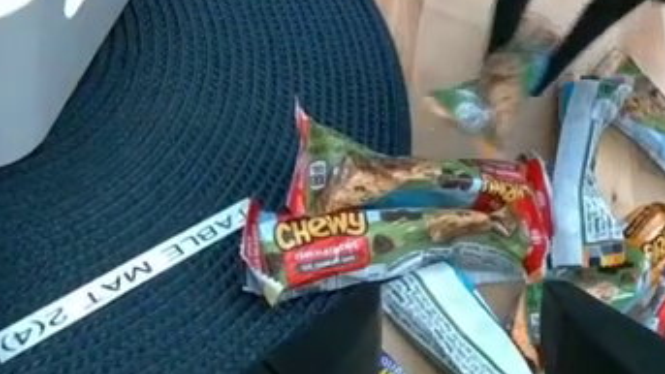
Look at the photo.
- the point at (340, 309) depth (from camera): 9.3 centimeters
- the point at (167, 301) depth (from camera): 22.2 centimeters
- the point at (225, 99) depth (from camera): 27.3 centimeters
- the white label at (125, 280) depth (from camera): 22.1 centimeters
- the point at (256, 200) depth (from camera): 24.8 centimeters
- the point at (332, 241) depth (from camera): 22.9 centimeters
